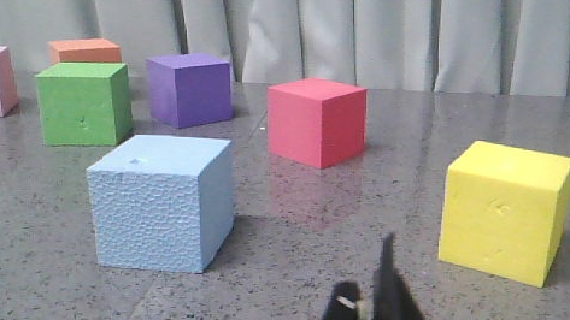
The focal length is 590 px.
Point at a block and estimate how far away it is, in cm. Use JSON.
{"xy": [506, 194], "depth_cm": 32.4}
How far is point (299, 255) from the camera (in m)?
0.356
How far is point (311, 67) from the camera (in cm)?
78.5
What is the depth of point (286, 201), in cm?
43.0
